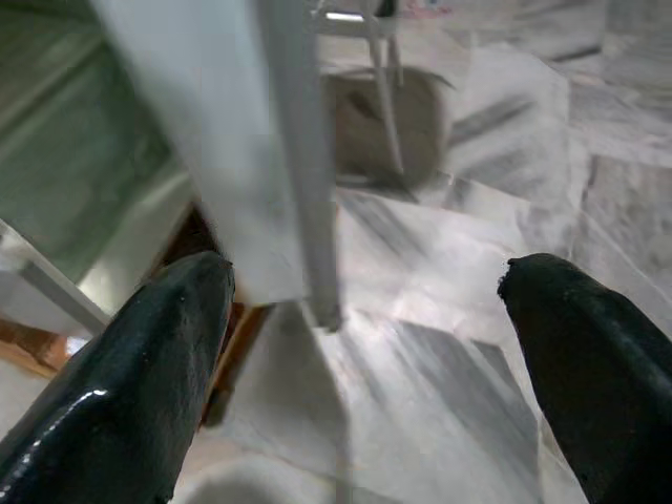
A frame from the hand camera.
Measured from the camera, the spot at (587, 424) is 7.2 centimeters away.
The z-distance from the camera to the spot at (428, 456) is 73.2 centimeters.
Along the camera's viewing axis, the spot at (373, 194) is 106.9 centimeters out.
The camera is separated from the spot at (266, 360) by 84.2 centimeters.
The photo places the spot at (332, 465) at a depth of 73.2 centimeters.
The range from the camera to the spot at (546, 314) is 8.2 centimeters.
